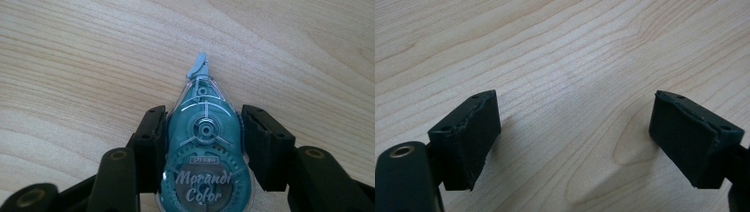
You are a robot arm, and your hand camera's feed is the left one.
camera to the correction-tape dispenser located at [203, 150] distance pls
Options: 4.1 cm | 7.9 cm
7.9 cm
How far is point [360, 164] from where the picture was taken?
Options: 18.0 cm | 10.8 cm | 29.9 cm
10.8 cm
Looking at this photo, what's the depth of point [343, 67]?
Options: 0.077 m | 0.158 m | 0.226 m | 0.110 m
0.110 m
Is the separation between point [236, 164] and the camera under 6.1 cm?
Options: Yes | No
No
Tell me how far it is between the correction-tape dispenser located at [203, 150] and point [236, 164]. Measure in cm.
1.5 cm
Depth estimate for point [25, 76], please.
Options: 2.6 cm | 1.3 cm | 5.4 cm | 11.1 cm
11.1 cm
